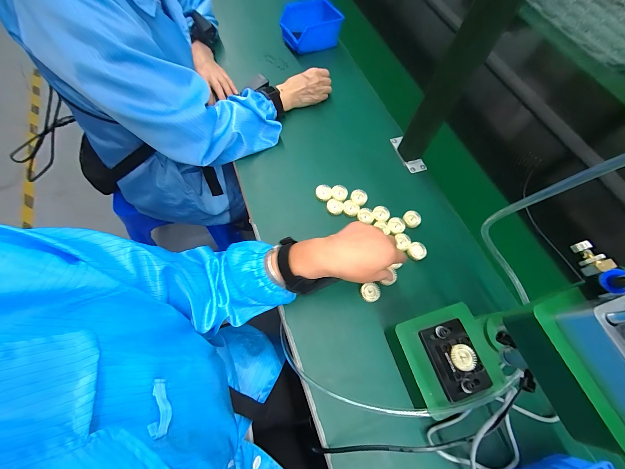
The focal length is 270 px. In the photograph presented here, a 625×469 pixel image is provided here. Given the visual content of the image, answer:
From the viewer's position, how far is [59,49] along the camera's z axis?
0.361 m

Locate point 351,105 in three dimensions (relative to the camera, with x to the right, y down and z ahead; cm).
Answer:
(9.4, -30.7, 64.5)

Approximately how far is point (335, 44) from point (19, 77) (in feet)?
2.255

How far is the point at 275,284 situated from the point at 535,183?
1101 mm

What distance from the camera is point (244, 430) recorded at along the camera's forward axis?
17.10 inches

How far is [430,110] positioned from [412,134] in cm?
5.4

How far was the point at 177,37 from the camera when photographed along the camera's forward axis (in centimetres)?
48.5

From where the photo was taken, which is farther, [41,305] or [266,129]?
[266,129]

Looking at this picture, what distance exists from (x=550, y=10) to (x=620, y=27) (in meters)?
0.221

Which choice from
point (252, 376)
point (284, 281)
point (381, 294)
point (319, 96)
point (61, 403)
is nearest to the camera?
point (61, 403)

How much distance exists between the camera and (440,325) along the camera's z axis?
39.6 cm

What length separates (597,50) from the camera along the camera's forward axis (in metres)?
0.805

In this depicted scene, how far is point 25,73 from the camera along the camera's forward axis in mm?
550

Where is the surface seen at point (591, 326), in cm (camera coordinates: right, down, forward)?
(17.8, 5.9, 17.3)

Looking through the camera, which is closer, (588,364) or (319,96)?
(588,364)

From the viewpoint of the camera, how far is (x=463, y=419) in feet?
1.250

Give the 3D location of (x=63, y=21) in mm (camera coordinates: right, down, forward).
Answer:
(-310, -265, 337)

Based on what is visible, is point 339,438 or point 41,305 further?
point 339,438

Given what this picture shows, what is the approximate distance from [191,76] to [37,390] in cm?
47.5

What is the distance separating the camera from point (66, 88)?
440mm

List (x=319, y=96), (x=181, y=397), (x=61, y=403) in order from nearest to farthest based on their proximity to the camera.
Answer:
(x=61, y=403) < (x=181, y=397) < (x=319, y=96)

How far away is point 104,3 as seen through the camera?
0.348 m

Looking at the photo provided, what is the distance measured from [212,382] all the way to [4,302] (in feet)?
0.674
